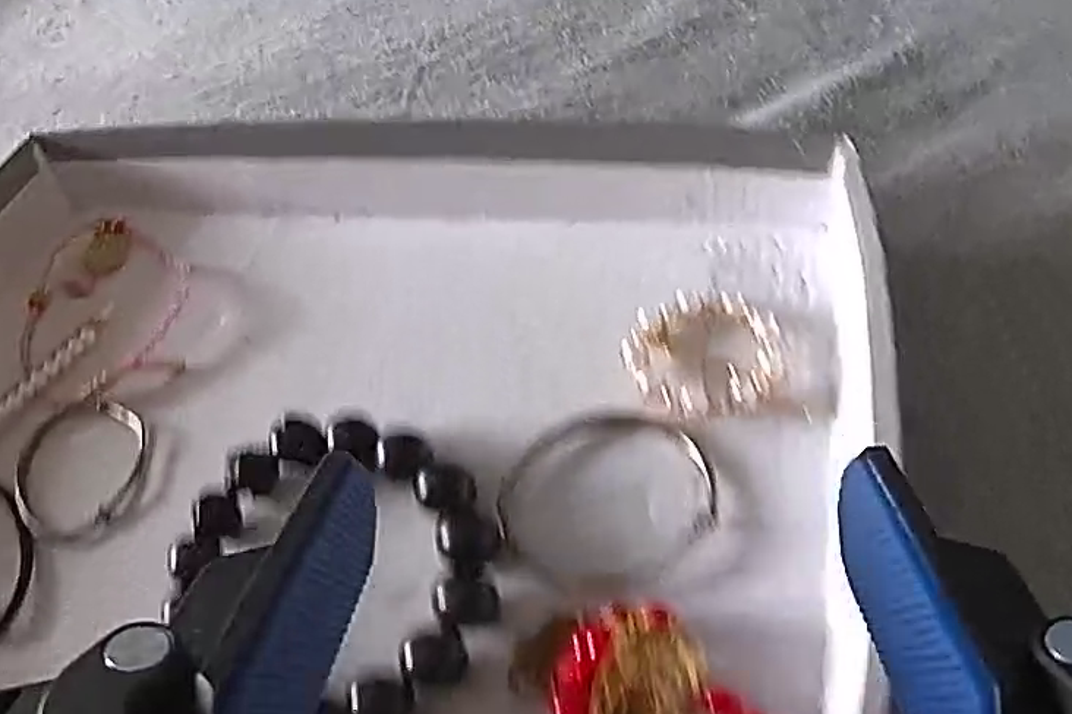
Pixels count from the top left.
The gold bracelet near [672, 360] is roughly 4.1 centimeters across.
